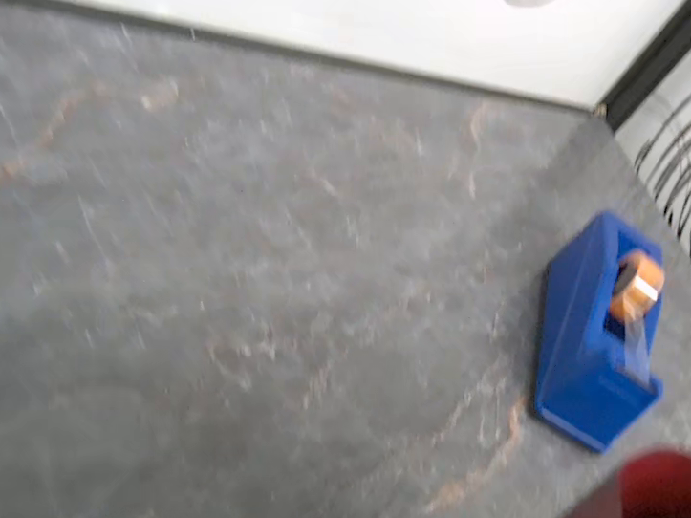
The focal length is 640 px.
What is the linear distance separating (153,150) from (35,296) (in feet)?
0.39

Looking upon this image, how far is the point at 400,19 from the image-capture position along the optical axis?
0.58 m

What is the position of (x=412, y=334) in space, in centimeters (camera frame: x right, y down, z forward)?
(4.3, 4.6, 39.9)

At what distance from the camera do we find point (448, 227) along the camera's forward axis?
0.48 metres

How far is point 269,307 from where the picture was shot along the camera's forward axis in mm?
363

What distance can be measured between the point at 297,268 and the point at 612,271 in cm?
21.0

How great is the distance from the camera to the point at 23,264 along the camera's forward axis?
0.32 m

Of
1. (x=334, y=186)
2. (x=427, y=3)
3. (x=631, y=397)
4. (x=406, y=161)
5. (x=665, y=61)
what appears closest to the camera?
(x=631, y=397)

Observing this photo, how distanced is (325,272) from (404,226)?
0.09 metres

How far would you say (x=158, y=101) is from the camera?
0.42 meters

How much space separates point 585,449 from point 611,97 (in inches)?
19.22

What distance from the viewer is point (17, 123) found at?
365 millimetres

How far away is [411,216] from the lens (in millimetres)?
469

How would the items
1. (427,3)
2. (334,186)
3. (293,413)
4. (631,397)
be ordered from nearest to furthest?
(293,413), (631,397), (334,186), (427,3)

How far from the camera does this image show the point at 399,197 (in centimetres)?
47.6

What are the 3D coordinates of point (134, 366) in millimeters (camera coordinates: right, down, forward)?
(-97, 49, 308)

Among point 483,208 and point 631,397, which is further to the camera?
point 483,208

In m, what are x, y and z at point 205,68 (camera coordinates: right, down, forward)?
(-0.089, -0.113, 0.461)

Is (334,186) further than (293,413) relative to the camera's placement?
Yes

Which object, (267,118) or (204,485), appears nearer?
(204,485)

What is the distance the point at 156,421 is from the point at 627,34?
0.63 m

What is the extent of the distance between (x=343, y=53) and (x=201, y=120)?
0.20m

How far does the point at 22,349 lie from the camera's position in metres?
0.29
